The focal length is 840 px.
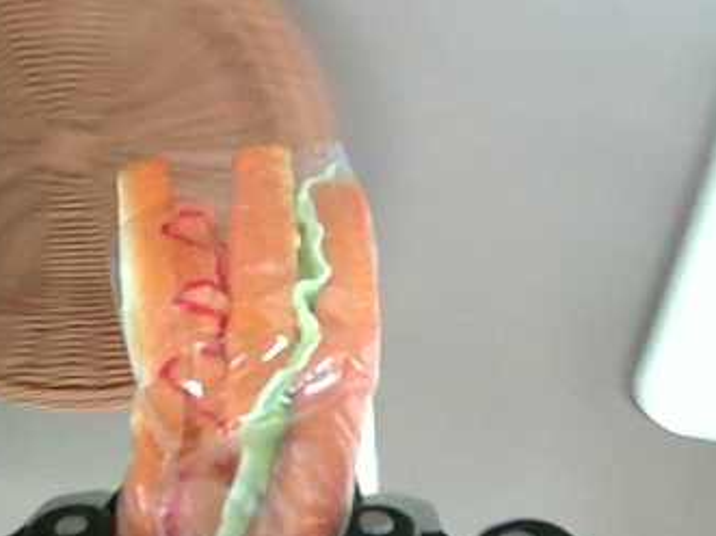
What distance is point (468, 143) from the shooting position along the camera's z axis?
0.484 m

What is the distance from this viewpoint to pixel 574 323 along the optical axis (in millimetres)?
537

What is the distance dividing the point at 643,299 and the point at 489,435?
134 millimetres

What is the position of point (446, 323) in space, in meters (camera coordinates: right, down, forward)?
(0.055, 0.033, 0.534)

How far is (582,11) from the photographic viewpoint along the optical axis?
45.3 centimetres

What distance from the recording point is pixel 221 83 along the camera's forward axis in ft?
1.478

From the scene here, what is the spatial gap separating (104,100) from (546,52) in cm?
24.7

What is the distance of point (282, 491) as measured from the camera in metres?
0.111

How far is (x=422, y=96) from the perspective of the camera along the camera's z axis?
47.1 cm

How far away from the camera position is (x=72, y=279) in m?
0.499

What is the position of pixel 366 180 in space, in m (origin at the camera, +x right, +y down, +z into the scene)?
(0.005, -0.052, 0.492)

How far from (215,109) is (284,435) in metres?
0.364

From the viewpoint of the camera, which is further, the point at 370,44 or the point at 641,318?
the point at 641,318

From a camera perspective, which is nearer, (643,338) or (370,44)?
(370,44)

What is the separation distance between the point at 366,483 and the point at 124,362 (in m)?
0.378

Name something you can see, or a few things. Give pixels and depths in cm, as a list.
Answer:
- sandwich [243,390]: 12.2 cm
- basket [18,130]: 46.1 cm

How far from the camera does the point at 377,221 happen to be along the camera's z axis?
0.503 metres

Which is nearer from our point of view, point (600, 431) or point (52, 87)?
point (52, 87)
